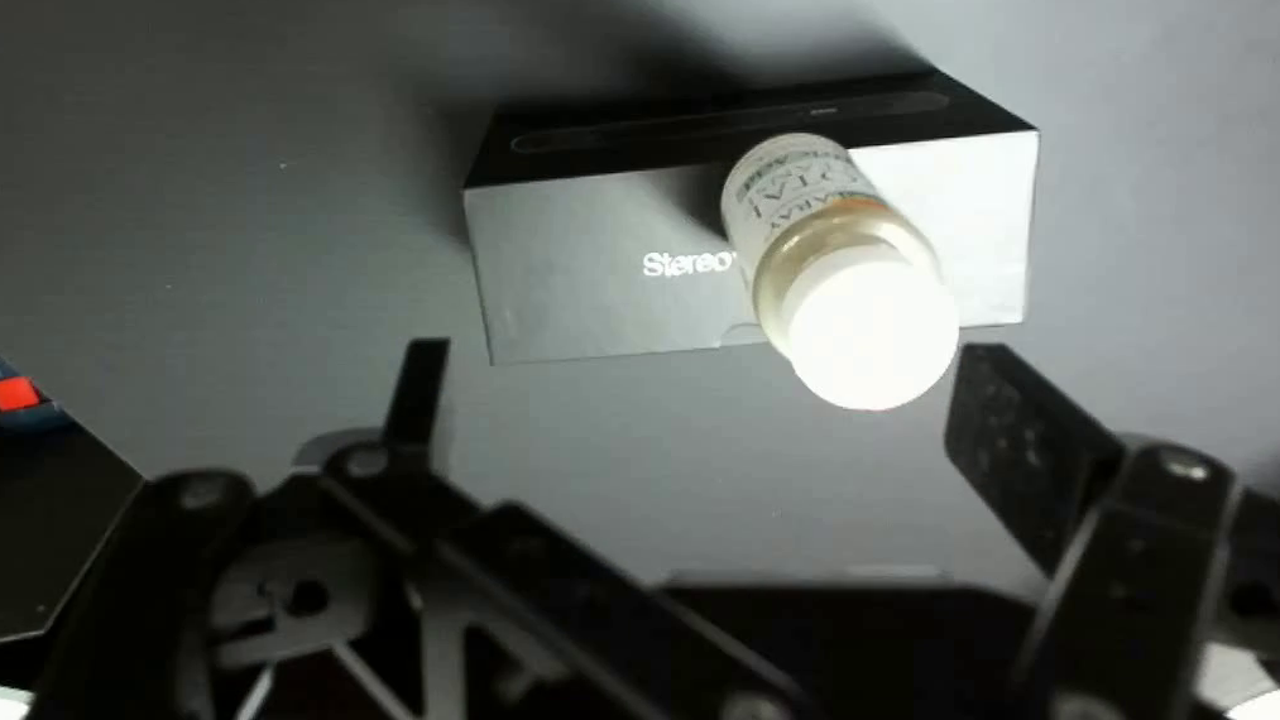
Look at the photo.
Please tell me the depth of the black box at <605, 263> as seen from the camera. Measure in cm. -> 34.3 centimetres.
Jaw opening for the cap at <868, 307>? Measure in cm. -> 4.1 centimetres.
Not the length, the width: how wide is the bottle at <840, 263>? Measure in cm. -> 4.6 centimetres.
